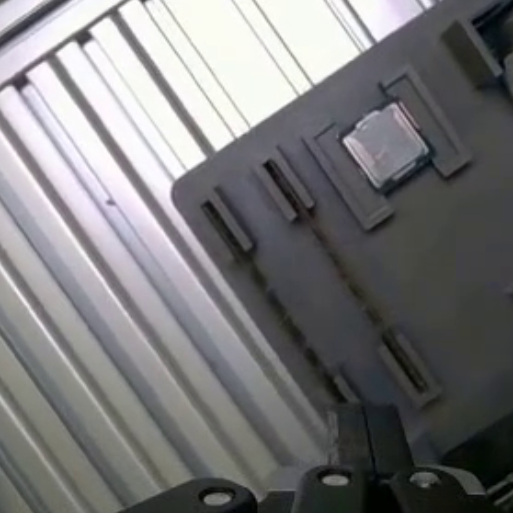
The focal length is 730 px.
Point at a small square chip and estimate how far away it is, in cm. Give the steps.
Position in the image: (385, 142)
Edges: (366, 115), (407, 176)
Size in the image = √((407 - 366)² + (176 - 115)²) = 73 px
Physical size ≈ 3.6 cm
Depth = focal length × physical size / size in the image = 730 × 3.6 / 73 = 36.0 cm
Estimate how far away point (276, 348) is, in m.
0.37
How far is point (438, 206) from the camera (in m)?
0.37
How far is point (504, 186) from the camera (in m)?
0.37
